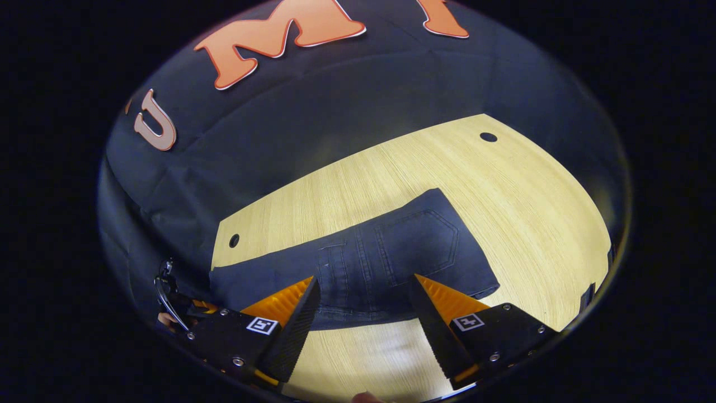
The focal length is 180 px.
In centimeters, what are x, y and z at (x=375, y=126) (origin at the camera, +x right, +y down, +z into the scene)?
(4.4, -25.1, 44.8)

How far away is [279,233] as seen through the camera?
1.411 ft

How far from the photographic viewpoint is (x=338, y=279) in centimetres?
27.7

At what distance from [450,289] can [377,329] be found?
189mm

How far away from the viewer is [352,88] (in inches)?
13.01

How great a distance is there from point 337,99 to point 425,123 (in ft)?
0.952

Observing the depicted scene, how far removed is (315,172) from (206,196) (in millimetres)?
447

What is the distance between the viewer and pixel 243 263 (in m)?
0.391

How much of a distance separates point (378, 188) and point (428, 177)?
0.117 m

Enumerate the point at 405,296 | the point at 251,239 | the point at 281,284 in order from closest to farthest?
1. the point at 405,296
2. the point at 281,284
3. the point at 251,239

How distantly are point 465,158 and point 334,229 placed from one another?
36.5cm

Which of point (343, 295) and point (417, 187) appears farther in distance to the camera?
point (417, 187)

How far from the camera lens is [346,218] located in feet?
1.269

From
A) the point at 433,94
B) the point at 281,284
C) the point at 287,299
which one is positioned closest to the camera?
the point at 287,299

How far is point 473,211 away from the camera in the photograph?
0.939 feet

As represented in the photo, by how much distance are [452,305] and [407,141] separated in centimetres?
49.2

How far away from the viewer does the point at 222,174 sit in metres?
0.440

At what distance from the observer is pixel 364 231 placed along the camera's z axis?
328 millimetres

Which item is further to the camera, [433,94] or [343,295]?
[433,94]

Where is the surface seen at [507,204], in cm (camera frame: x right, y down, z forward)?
(28.9, -0.3, 26.0)

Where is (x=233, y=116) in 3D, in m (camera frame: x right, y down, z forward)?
(-0.307, -0.248, 0.302)

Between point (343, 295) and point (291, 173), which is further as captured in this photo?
point (291, 173)

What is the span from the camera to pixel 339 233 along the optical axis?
0.353 metres
